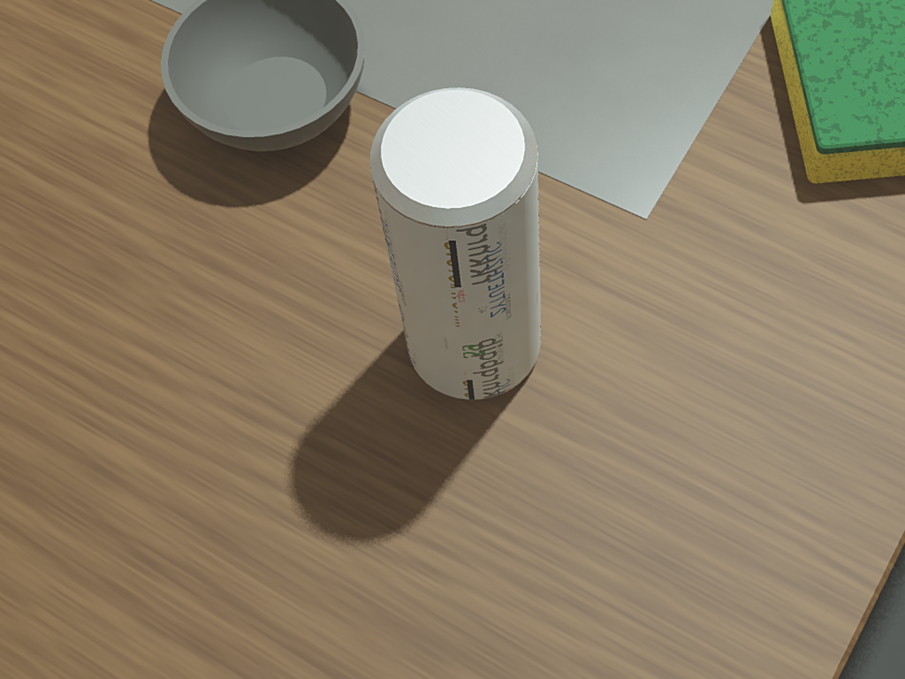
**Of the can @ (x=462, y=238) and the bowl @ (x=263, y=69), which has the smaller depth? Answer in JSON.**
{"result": "can"}

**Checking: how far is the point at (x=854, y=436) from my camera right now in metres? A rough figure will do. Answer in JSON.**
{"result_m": 0.51}

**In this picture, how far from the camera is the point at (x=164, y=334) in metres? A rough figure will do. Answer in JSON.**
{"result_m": 0.55}

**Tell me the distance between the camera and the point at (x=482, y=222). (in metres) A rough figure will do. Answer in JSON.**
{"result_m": 0.42}

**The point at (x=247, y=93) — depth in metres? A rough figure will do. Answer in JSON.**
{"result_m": 0.60}

